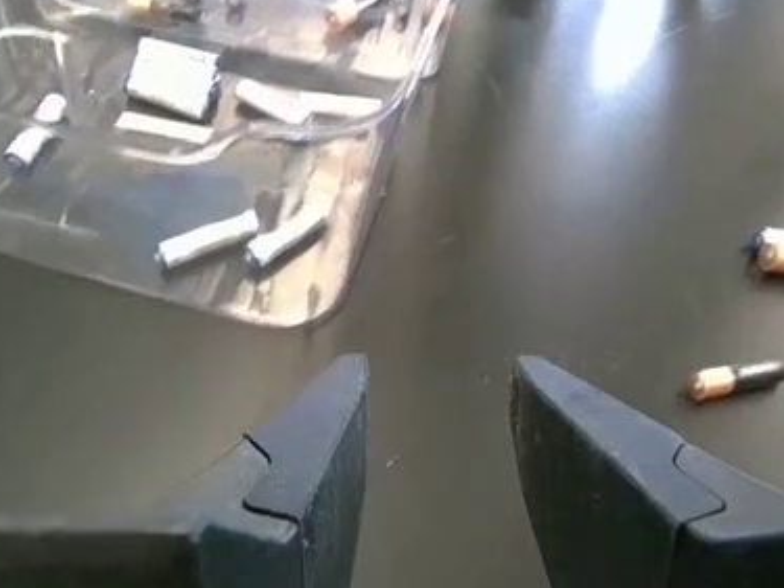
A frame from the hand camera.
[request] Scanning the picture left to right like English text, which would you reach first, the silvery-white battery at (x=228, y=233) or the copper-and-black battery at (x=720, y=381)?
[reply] the silvery-white battery
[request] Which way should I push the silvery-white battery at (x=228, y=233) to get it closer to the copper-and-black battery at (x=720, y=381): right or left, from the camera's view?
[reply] right
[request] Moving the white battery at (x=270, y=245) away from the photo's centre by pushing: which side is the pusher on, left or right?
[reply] right
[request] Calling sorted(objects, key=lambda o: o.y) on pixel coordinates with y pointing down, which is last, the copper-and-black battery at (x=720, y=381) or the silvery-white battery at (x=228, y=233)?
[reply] the copper-and-black battery
